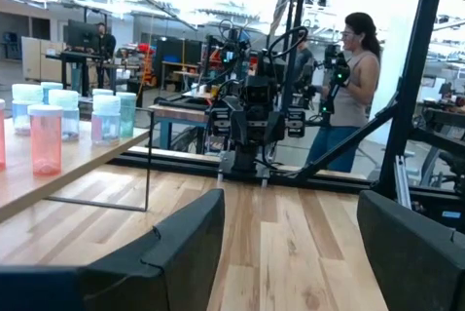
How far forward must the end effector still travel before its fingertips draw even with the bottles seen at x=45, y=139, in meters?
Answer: 0.173
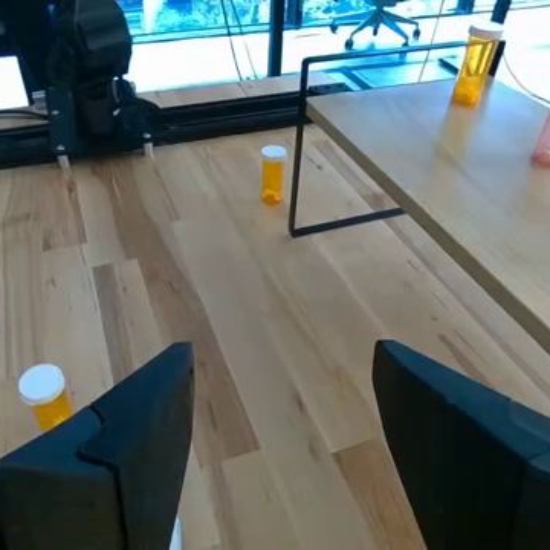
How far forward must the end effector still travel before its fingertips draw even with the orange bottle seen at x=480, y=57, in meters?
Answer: 0.331
